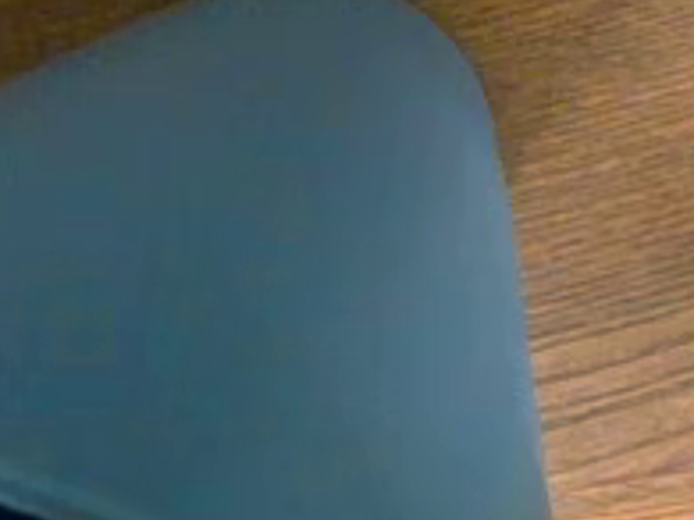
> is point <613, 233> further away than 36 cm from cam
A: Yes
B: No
B: No
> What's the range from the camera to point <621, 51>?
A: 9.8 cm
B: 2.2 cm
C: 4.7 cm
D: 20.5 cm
D: 20.5 cm
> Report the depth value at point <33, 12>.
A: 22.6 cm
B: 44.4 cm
A: 22.6 cm
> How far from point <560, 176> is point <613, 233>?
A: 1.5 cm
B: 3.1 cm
A: 1.5 cm
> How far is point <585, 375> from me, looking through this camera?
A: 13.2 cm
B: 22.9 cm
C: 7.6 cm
B: 22.9 cm
